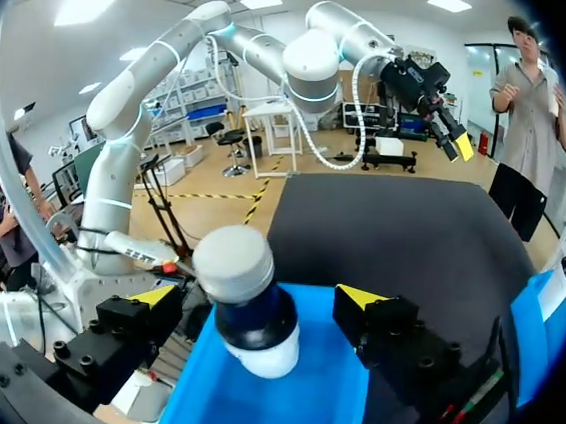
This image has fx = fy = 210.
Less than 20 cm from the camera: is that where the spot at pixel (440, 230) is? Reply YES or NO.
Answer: NO
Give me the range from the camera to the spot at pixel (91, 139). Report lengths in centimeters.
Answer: 333.1 cm
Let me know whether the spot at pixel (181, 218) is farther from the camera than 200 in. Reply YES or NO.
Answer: NO
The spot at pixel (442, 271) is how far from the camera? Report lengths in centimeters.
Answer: 28.6 cm
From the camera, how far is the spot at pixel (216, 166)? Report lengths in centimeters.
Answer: 273.4 cm
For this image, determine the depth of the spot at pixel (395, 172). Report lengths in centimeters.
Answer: 217.7 cm
